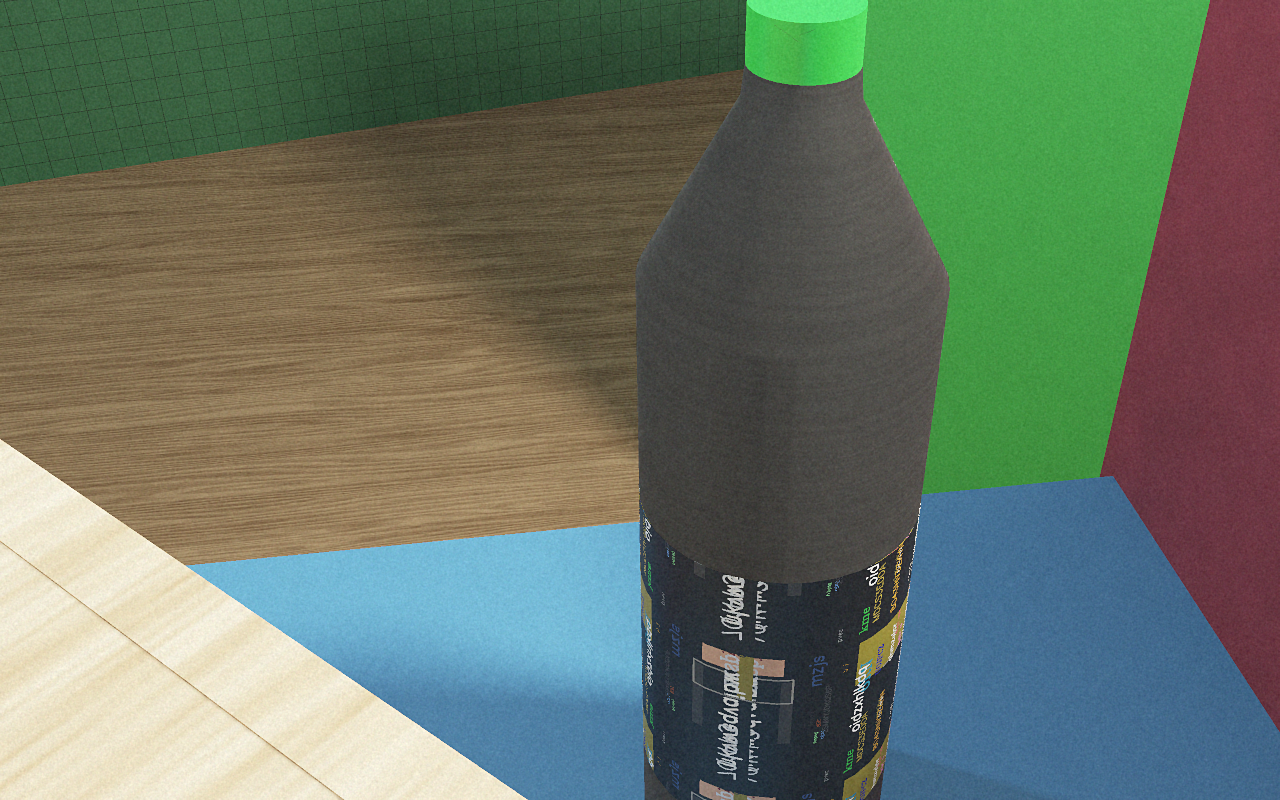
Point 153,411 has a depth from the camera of 2060 mm.
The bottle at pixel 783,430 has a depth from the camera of 369 mm.
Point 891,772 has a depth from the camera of 538 mm.
